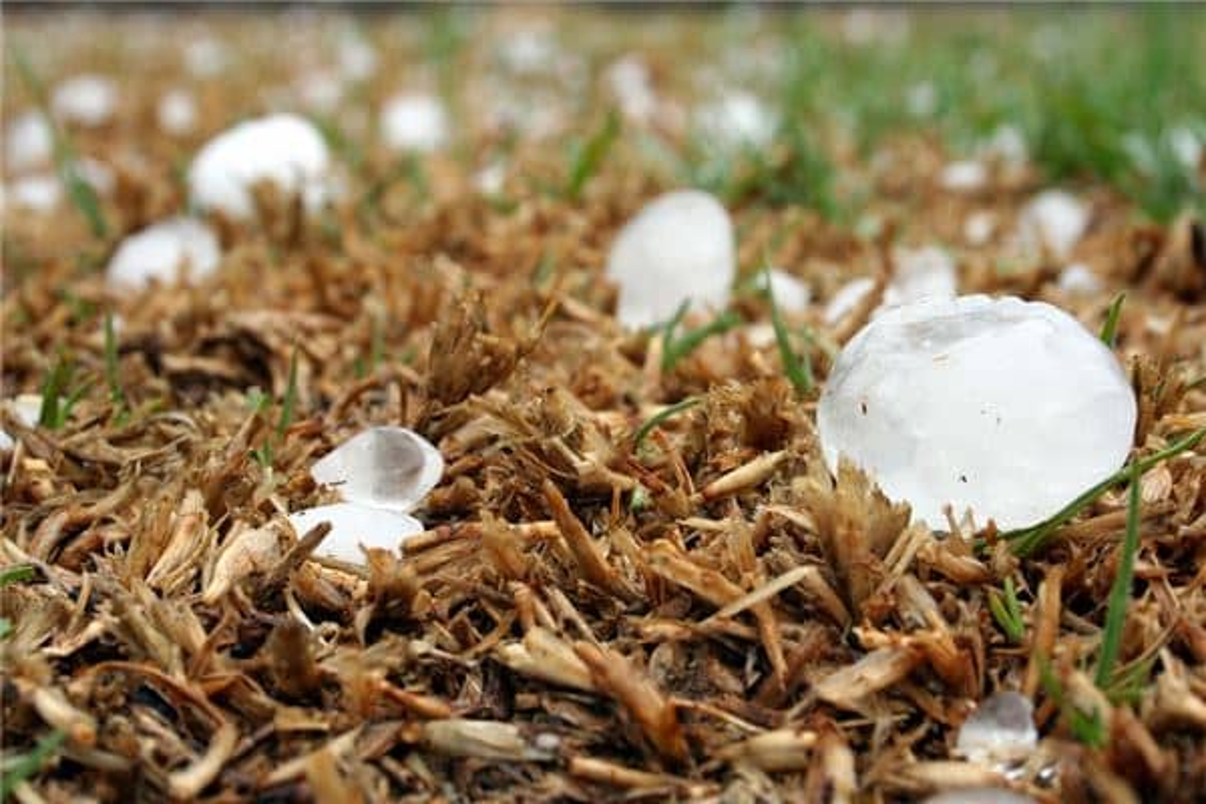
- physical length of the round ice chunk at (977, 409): 4.1 centimeters
